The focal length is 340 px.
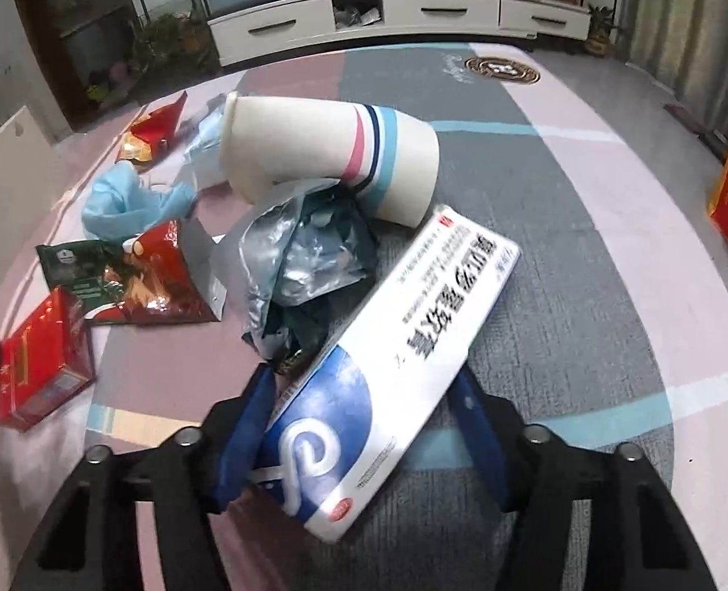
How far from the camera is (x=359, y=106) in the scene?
12.3 centimetres

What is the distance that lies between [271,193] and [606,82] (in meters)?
1.953

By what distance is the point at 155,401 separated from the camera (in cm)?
13.2

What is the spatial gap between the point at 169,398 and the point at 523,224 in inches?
7.65

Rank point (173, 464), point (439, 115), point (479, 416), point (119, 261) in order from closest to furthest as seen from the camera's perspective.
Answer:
1. point (173, 464)
2. point (479, 416)
3. point (119, 261)
4. point (439, 115)

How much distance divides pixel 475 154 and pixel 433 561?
0.716 feet

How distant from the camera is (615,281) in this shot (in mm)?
139

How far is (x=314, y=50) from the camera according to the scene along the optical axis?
136.7 cm

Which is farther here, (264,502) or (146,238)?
(146,238)

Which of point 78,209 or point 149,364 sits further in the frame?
point 78,209

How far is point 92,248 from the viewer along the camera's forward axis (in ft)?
0.460

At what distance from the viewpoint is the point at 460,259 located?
0.128 metres

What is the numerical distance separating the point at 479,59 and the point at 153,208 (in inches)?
14.07

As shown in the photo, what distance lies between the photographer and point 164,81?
3.871ft

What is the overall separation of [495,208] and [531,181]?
3.8 cm

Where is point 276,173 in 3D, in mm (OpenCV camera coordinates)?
(-33, -45, 118)

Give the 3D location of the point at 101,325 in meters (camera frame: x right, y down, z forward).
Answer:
(-0.155, 0.019, 0.158)

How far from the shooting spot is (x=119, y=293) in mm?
147

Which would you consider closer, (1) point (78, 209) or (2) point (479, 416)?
(2) point (479, 416)

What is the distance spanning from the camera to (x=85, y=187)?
0.252 metres

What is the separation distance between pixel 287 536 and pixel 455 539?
2.34 inches

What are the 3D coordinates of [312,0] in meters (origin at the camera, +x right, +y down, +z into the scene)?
(-0.243, -1.350, 1.118)

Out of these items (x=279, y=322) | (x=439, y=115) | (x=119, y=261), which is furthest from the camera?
(x=439, y=115)
